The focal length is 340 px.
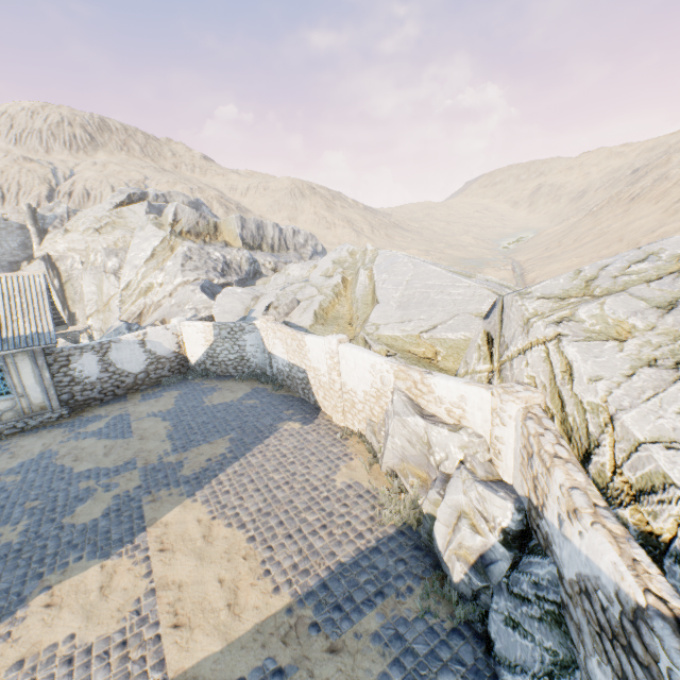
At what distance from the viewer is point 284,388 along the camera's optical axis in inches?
639

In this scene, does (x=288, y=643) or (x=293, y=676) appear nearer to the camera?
(x=293, y=676)

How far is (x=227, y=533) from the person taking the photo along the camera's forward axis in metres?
7.90

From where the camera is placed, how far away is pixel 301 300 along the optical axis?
21.1m

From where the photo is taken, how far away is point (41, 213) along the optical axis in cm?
4231

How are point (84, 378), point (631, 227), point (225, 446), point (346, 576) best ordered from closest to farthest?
point (346, 576) → point (225, 446) → point (84, 378) → point (631, 227)

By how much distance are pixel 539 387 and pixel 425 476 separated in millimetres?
3417

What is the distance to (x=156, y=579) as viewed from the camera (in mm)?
6918

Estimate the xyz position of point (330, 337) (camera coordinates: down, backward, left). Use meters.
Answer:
(-0.09, -11.69, 0.31)

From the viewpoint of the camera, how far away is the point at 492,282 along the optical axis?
17.2 meters

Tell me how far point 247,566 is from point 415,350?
8282mm

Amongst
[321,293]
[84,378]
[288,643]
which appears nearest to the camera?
[288,643]

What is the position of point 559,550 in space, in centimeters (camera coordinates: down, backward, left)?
(280, -451, -291)

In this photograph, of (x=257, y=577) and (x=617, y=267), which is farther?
(x=617, y=267)

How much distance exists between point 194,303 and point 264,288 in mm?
5888

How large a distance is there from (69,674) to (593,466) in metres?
8.98

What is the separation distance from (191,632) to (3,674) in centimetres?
294

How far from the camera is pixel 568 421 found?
20.2 feet

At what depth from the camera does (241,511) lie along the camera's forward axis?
8.55 meters

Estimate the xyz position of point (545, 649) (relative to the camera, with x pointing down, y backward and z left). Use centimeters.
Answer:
(406, -446, -270)

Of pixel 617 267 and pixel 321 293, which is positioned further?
pixel 321 293

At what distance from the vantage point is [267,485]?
31.0ft

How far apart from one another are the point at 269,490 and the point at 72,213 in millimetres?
50283
